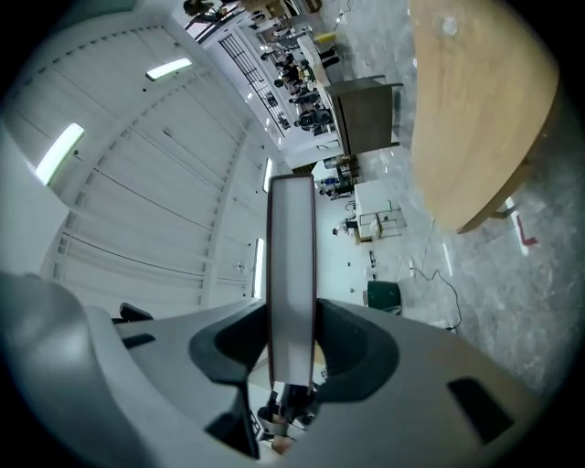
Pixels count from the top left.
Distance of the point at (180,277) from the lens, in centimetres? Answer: Around 134.5 centimetres.
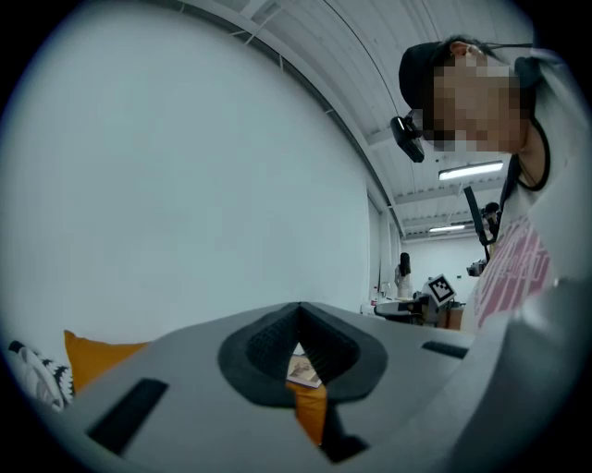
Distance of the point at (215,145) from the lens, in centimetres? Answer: Around 41.4 centimetres.
